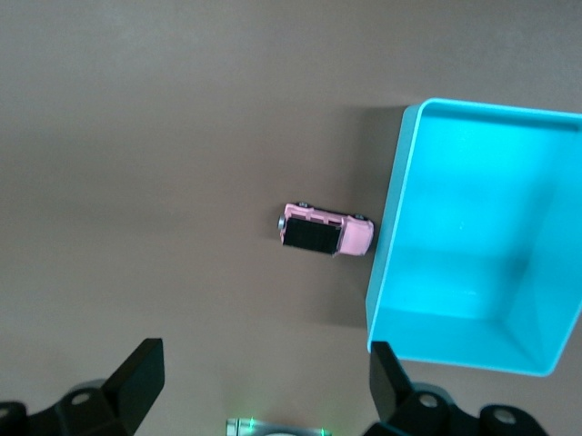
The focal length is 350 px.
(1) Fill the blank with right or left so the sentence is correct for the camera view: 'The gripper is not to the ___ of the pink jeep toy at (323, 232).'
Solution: right
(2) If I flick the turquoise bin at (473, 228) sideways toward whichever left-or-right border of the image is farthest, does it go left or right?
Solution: left
